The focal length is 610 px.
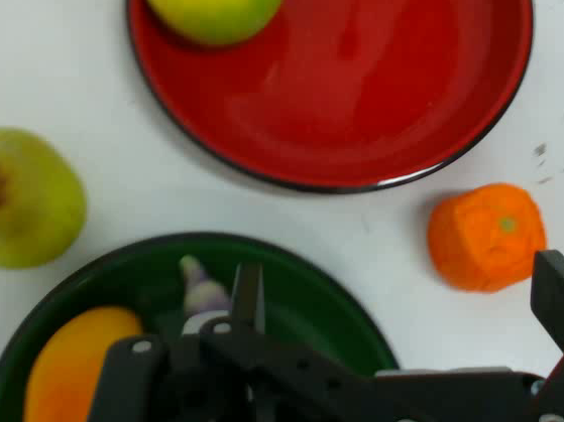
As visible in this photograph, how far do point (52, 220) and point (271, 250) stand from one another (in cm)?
12.1

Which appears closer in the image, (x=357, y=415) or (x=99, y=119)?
(x=357, y=415)

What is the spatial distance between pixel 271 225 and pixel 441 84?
14.2 centimetres

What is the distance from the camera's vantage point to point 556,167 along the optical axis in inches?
15.31

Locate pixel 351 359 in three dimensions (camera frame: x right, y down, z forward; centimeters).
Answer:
(3.9, 8.4, 34.4)

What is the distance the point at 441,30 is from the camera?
39.9cm

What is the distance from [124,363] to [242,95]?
282mm

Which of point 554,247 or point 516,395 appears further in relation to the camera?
point 554,247

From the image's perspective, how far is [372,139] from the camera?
1.239ft

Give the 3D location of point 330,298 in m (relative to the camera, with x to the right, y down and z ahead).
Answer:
(0.028, 0.050, 0.347)

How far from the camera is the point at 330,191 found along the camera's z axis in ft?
1.154

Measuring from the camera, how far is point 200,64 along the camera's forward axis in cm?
38.7

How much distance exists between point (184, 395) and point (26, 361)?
0.765ft

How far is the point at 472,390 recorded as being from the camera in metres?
0.111

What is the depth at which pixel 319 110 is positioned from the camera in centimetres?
38.7

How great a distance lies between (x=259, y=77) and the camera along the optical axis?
1.286 ft

